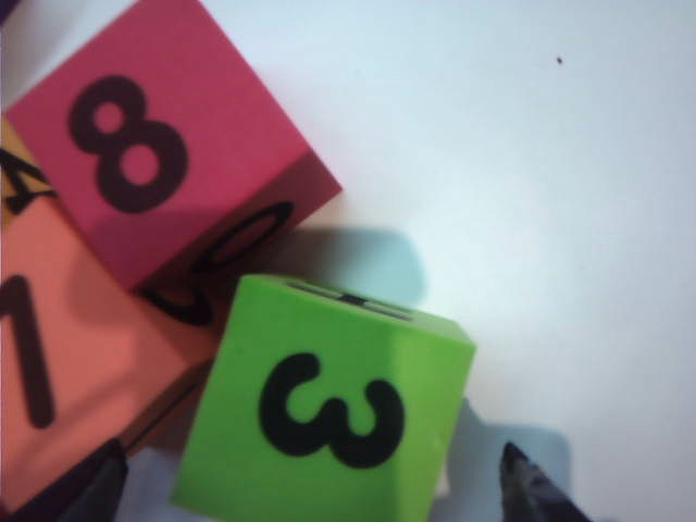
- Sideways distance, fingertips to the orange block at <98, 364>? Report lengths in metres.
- left: 0.045 m
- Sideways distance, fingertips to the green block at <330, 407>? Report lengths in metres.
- right: 0.004 m
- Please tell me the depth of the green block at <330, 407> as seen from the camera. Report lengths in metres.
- 0.099 m
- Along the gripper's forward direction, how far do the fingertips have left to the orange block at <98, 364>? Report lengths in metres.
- 0.016 m
